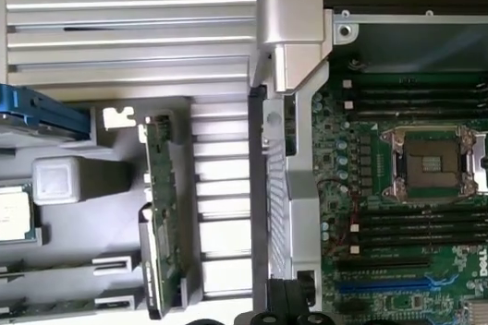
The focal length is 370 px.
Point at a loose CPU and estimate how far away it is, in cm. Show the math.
Position in the image: (6, 213)
Opposite edges: (7, 185), (11, 242)
Size in the image = √((11 - 7)² + (242 - 185)²) = 57 px
Physical size ≈ 5.3 cm
Depth = focal length · physical size / size in the image = 370 · 5.3 / 57 = 34.4 cm
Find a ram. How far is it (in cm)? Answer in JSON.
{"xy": [53, 308], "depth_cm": 34.3}
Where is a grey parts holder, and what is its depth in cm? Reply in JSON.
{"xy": [71, 252], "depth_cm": 34.9}
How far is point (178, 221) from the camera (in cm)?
34.2
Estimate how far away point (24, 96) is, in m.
0.223
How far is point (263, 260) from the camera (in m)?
0.354
